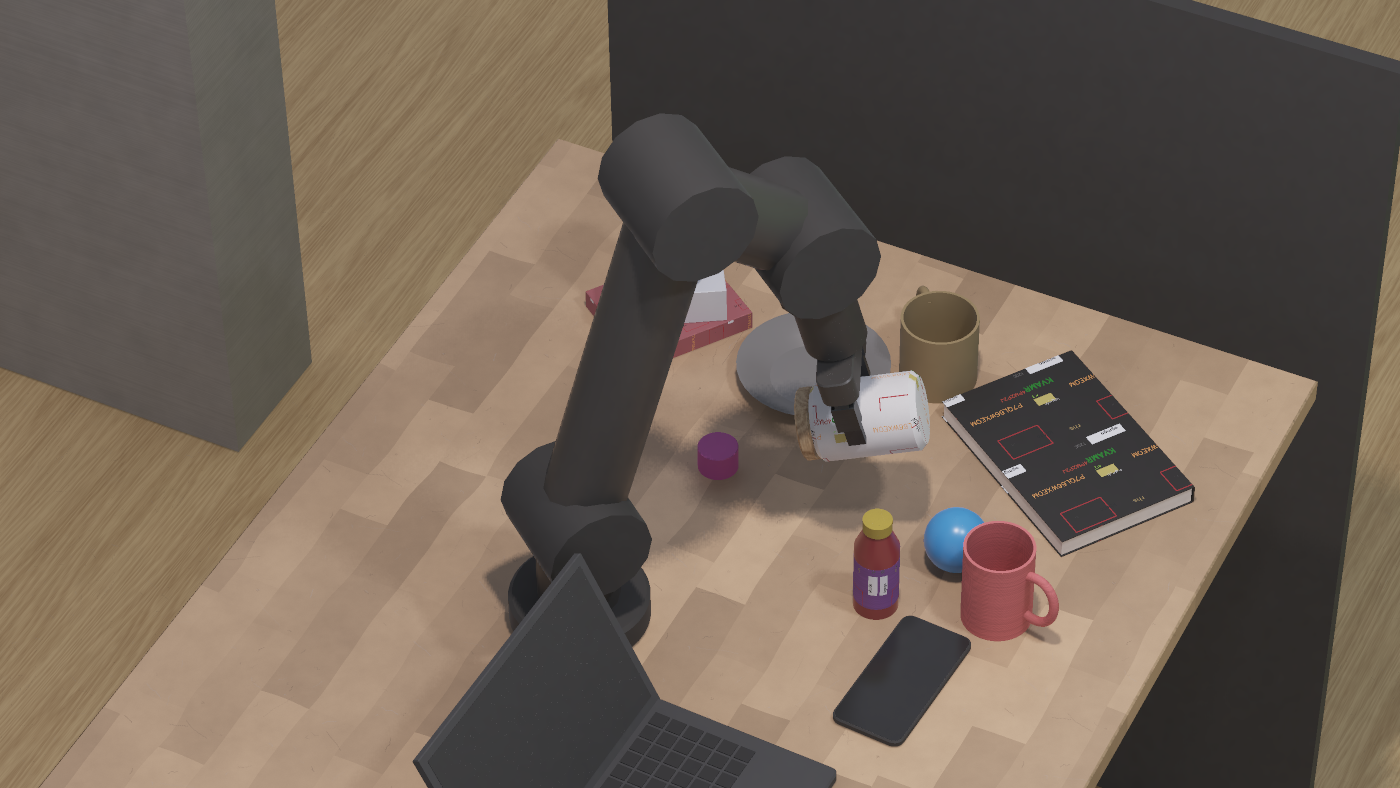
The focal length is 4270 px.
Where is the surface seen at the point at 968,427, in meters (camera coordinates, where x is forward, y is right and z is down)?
(4.455, 0.280, 0.035)

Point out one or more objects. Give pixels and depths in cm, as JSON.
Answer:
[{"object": "ball", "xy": [949, 537], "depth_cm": 429.1}, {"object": "phone", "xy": [902, 681], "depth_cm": 421.8}]

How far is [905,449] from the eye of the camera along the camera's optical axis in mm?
4279

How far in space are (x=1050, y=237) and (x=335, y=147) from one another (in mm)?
1760

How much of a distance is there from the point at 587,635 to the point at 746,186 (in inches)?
18.47

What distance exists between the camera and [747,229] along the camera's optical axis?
3.965m

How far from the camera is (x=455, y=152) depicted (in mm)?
6260

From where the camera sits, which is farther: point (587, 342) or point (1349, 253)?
point (1349, 253)

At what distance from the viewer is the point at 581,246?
15.421 feet

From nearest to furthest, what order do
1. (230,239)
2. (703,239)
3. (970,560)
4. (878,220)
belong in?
(703,239) → (970,560) → (878,220) → (230,239)

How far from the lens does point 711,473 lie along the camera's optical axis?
442.9 centimetres

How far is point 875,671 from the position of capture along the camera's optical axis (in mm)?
4228

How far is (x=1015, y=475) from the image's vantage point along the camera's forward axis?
4403 mm

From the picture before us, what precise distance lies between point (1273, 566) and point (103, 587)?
1603 mm

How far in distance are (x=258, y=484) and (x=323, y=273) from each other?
42.8cm

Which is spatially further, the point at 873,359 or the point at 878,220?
the point at 878,220

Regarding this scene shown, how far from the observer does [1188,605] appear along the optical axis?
169.30 inches

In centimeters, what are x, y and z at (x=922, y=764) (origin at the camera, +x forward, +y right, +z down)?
(415.0, 21.6, 36.0)
